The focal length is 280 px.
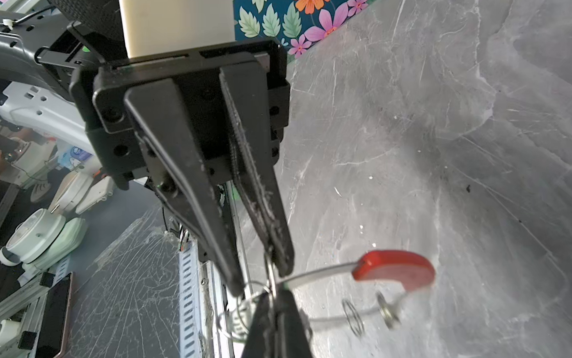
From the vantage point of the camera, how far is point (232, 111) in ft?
0.366

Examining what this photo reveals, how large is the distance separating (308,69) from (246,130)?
534 mm

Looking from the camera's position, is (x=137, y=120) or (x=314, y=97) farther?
(x=314, y=97)

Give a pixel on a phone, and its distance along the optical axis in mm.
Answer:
[51, 324], 568 mm

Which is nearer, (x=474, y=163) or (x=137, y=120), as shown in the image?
(x=137, y=120)

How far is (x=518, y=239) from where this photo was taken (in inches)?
11.80

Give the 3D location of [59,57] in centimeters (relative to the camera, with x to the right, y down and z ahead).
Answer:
(-17.3, -8.7, 19.6)

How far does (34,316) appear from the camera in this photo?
0.623 m

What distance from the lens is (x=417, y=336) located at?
0.997ft

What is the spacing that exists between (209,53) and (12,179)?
140.1cm

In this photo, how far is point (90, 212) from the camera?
2.384ft

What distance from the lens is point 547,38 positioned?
0.376 meters

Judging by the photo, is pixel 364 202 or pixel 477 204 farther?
pixel 364 202

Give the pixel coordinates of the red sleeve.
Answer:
(395, 265)

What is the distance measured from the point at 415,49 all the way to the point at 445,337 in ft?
1.338

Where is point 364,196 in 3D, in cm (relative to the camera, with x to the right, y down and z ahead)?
(11.0, 2.0, 39.7)

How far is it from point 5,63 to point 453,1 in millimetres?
647

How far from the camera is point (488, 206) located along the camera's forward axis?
0.324 m

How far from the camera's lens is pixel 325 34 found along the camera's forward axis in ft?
2.294
